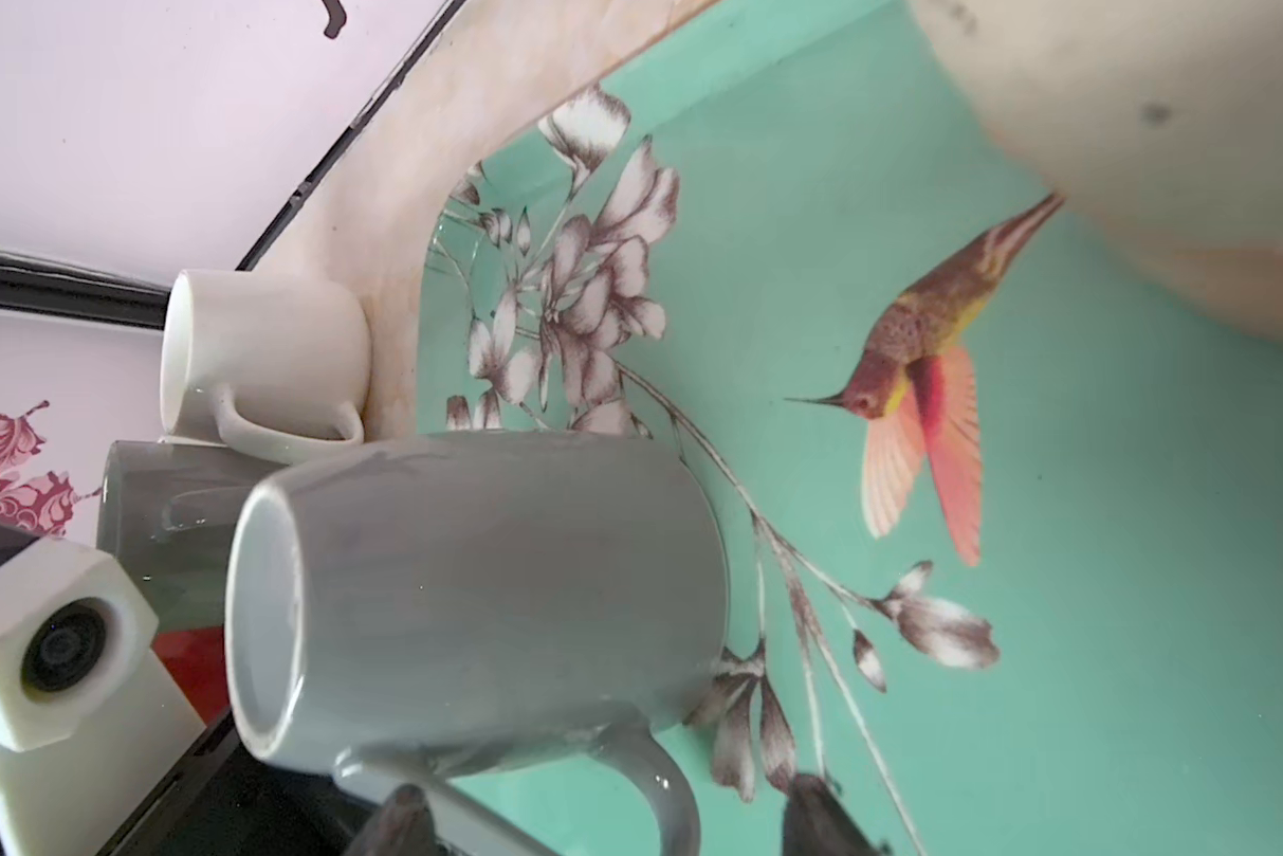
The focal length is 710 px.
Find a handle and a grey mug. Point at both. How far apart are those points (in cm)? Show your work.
Handle: pixel (500, 842), depth ≈ 14.3 cm
Grey mug: pixel (479, 590), depth ≈ 15.3 cm
Gap across the image ≈ 4.5 cm
Depth gap = 15.3 - 14.3 = 1.0 cm
Total distance = sqrt(gap across the image^2 + depth gap^2) = sqrt(4.5^2 + 1.0^2) = 4.6 cm
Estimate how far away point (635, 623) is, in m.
0.172
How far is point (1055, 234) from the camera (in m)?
0.136
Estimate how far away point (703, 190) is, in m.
0.209
